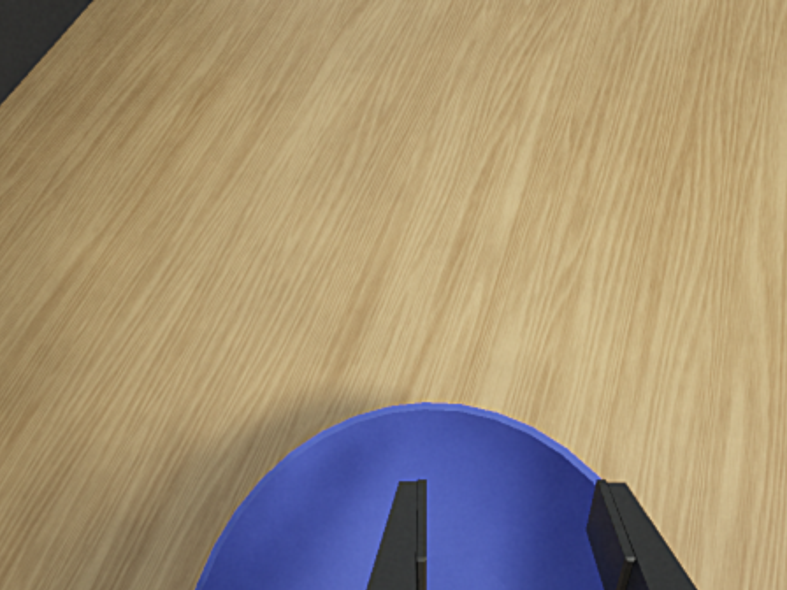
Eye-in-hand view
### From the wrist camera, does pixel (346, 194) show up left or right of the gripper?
left

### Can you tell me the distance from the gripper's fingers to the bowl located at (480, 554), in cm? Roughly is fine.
13

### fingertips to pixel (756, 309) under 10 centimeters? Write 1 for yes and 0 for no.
0

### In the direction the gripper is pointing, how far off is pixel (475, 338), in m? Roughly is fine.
0.17

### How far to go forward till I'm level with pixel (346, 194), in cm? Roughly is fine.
28

